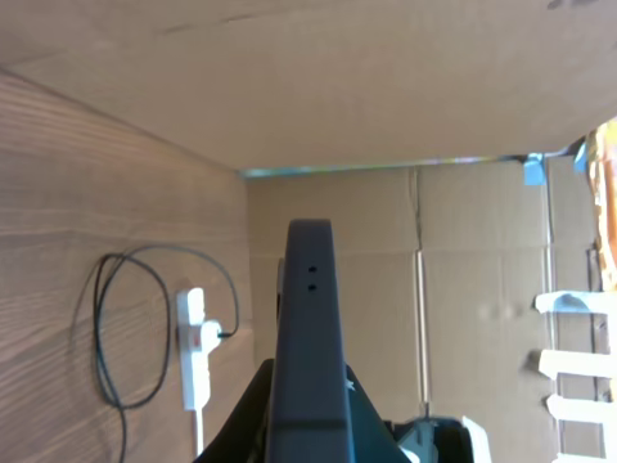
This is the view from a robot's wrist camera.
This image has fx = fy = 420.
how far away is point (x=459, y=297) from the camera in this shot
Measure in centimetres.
101.5 cm.
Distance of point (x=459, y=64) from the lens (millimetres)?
463 mm.
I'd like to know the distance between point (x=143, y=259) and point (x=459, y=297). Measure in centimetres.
73.8 cm.
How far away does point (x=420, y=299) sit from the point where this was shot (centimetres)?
103.1 cm.
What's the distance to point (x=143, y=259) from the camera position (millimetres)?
626 mm.
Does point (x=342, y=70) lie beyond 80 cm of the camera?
No.
